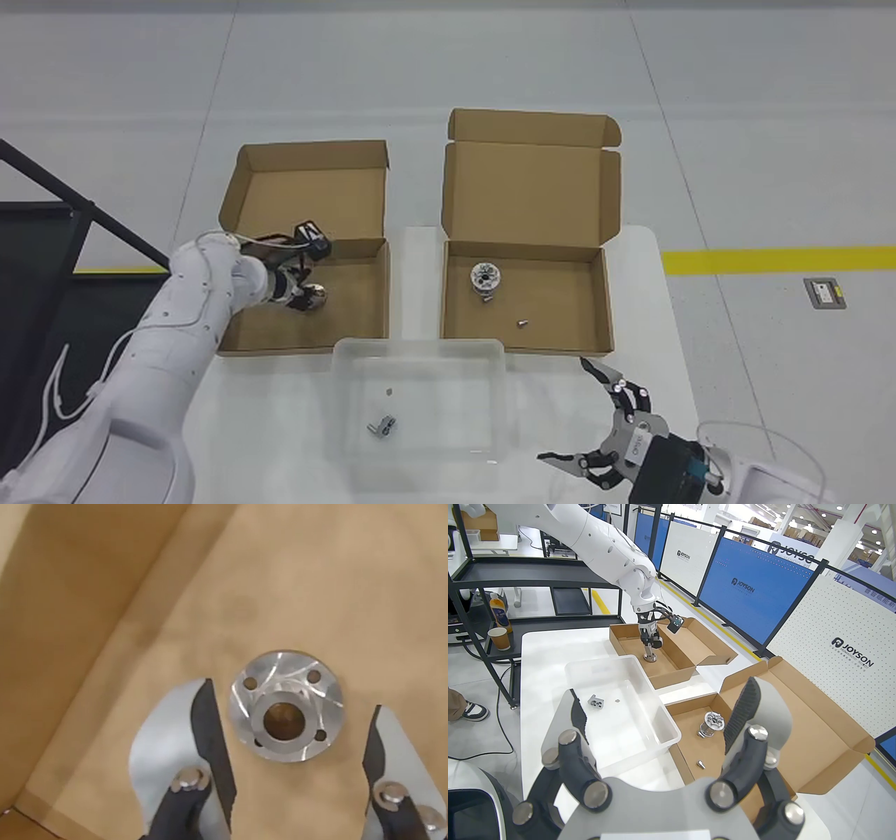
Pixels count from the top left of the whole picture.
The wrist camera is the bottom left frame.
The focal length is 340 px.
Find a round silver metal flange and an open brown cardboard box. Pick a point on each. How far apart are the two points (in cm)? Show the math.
Round silver metal flange: at (286, 718), depth ≈ 16.1 cm
Open brown cardboard box: at (393, 570), depth ≈ 14.3 cm
Offset in the image plane ≈ 7.8 cm
Depth offset = 16.1 - 14.3 = 1.8 cm
Distance = sqrt(offset in the image plane^2 + depth offset^2) = sqrt(7.8^2 + 1.8^2) = 8.0 cm
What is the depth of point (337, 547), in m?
0.140
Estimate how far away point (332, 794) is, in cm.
18.2
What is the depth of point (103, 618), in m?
0.139
